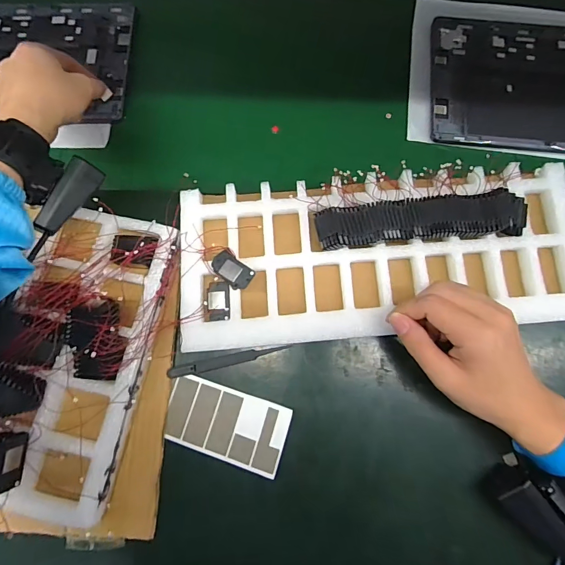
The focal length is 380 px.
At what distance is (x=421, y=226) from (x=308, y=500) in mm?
262

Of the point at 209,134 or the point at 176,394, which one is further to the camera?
the point at 209,134

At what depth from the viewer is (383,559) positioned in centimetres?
34.1

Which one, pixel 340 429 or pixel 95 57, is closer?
pixel 340 429

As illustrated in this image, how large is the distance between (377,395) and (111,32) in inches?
19.92

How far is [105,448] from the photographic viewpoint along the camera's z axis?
1.081ft

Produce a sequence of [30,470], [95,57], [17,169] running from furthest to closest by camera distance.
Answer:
[95,57] → [30,470] → [17,169]

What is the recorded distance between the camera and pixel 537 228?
37.1cm

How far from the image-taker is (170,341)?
0.365m

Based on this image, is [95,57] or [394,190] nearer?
[394,190]

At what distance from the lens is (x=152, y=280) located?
13.64 inches

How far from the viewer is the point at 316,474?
1.167 feet

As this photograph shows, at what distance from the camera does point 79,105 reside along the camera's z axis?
334mm

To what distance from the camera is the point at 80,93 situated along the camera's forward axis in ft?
1.087

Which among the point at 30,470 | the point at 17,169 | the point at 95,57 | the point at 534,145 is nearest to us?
the point at 17,169

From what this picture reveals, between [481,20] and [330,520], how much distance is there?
55.5cm

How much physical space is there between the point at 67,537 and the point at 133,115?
0.415 m

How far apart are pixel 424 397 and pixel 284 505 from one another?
0.157 meters

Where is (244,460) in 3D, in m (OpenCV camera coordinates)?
(-0.032, 0.151, 0.345)

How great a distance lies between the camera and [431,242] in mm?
347

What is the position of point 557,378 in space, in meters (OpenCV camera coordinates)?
(0.256, 0.087, 0.355)

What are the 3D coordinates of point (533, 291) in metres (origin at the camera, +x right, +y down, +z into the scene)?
(0.232, 0.006, 0.346)

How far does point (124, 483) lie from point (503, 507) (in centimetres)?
32.1
